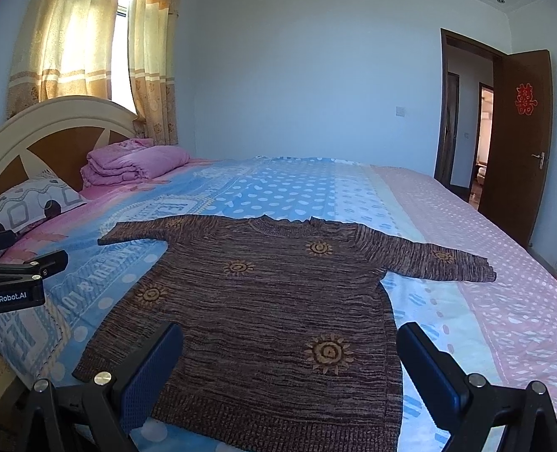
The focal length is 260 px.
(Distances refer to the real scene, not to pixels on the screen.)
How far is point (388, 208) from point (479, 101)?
14.170 ft

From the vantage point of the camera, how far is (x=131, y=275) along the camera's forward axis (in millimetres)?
412

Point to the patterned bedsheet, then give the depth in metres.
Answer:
[496, 321], 0.269 metres

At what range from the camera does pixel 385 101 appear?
2087 mm

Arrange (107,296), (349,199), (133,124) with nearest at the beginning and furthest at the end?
1. (107,296)
2. (349,199)
3. (133,124)

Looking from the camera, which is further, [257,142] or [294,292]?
[257,142]

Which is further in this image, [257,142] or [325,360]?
[257,142]

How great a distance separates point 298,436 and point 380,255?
1.190ft

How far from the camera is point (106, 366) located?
0.23m

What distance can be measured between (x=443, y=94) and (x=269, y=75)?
1.72 metres

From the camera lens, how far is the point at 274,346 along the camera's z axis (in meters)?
0.27

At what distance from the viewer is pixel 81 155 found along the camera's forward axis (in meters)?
1.10

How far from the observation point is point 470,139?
10.752ft

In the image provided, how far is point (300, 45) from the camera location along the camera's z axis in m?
2.02

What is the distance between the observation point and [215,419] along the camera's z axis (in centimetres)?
19.3

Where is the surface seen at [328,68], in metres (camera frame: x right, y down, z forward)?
(0.446, -1.505, 2.069)

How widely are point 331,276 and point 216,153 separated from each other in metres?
2.45

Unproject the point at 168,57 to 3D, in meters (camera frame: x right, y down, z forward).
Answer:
(-0.913, -1.413, 1.645)
